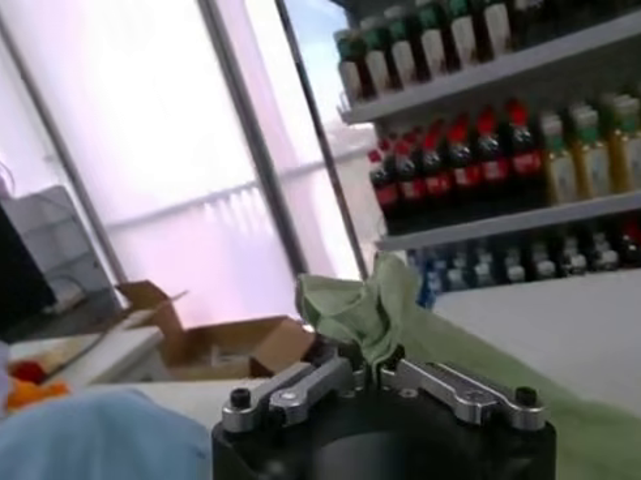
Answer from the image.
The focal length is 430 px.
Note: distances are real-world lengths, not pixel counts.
The distance of pixel (465,178) from pixel (63,89) is about 2.33 m.
Weighing pixel (465,178) against pixel (131,85) for camera distance, the nearer is pixel (465,178).
Pixel (569,291) and pixel (131,85) are 2.31 m apart.
Between pixel (63,89) and pixel (448,273), the one closer to the camera is pixel (448,273).
In camera coordinates, pixel (200,68) has a depth of 2.05 m.
Pixel (144,205) lies at roughly 2.48 m from the camera.
